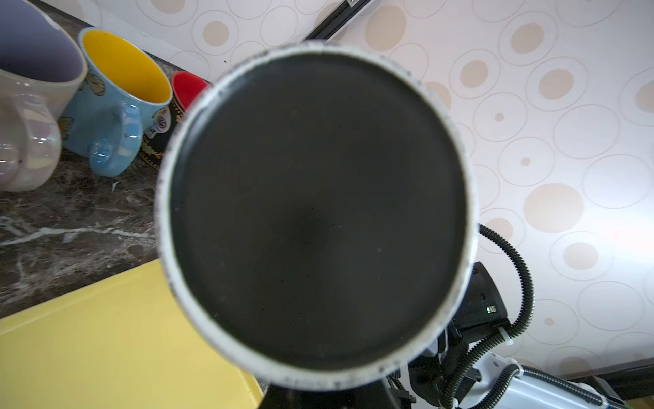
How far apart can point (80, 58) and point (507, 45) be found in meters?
0.73

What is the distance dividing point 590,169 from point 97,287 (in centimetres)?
84.3

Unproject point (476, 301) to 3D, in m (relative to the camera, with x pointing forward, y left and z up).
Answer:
(0.236, -0.157, -0.093)

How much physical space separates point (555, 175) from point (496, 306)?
460 mm

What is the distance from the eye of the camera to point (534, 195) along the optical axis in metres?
0.52

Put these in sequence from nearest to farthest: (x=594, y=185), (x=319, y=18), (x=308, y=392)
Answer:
(x=308, y=392) → (x=594, y=185) → (x=319, y=18)

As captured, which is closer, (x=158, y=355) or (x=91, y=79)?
(x=91, y=79)

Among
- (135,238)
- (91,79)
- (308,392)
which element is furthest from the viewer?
(135,238)

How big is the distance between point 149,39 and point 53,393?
547 mm

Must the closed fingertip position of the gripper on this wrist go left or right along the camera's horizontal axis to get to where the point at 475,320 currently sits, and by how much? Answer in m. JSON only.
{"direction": "right", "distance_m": 0.159}

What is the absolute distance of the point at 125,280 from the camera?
25.2 cm

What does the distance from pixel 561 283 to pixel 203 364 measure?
727 millimetres

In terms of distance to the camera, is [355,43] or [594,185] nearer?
[594,185]

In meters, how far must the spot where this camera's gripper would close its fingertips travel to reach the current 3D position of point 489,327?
0.24

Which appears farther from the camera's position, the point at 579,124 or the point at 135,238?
the point at 579,124

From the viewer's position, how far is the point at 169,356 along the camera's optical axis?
10.13 inches

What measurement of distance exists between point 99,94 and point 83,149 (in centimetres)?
8.0

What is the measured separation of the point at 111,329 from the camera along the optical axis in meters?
0.23

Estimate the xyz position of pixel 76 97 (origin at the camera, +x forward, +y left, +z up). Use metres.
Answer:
(0.227, 0.247, 0.100)

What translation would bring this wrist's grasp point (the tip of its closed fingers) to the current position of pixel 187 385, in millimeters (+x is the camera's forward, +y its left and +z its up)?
(165, 155, -141)

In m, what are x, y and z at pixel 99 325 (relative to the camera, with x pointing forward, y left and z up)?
(0.220, 0.217, -0.109)

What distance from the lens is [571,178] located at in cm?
49.5

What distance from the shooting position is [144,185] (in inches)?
12.79

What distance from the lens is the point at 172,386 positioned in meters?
0.25

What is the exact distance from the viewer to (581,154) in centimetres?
48.6

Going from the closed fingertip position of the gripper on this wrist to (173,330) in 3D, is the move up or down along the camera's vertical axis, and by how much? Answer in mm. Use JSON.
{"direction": "down", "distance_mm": 89}

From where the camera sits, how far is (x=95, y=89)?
222 millimetres
